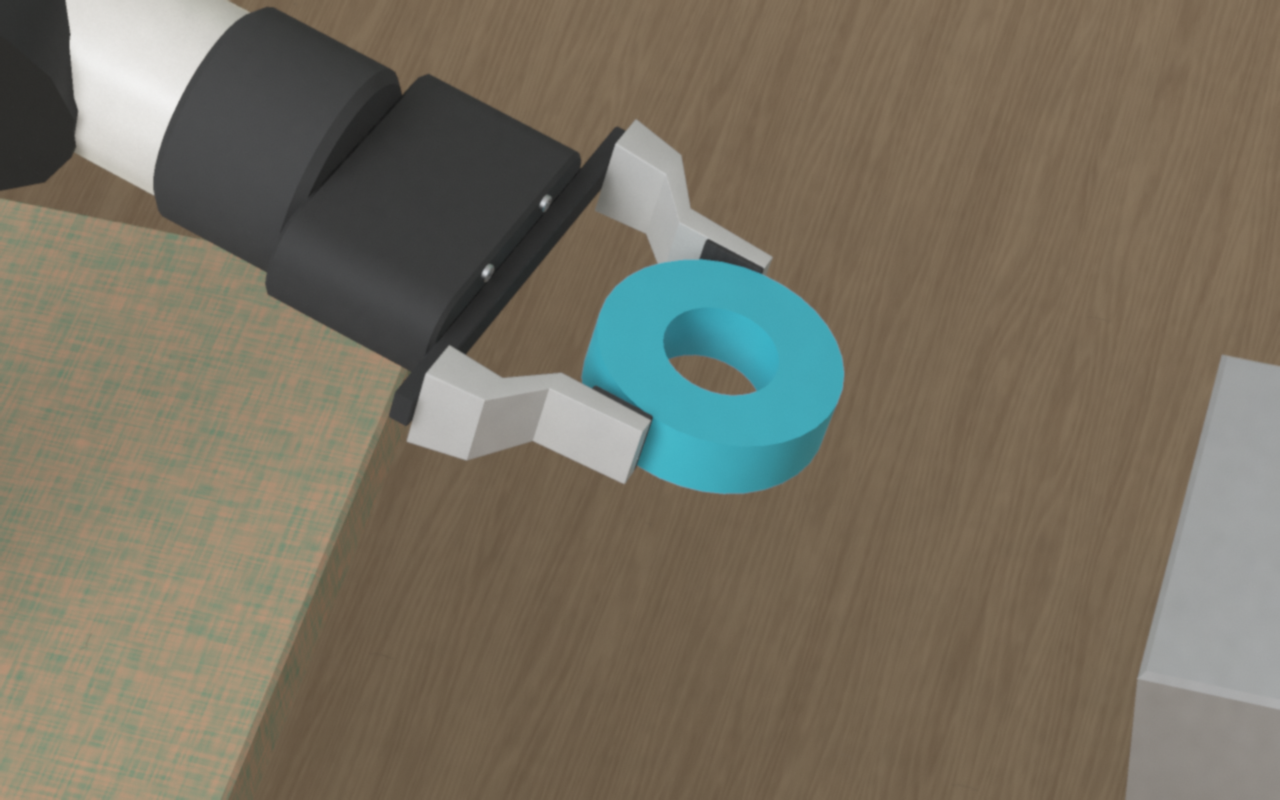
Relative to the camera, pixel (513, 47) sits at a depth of 2.861 m.
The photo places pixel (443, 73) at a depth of 2.848 m.
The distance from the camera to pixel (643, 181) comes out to 1.079 m.
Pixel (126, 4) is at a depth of 1.047 m.
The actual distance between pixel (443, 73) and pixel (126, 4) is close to 1.806 m.
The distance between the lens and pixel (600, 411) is 1.008 m.
